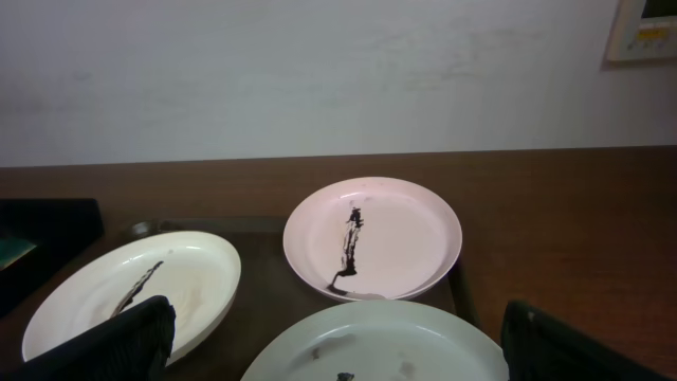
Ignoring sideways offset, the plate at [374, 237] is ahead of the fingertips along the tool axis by 25.5cm.
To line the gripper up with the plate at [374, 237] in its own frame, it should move 4.2cm right and 13.7cm down.
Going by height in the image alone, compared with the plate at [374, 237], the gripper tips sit lower.
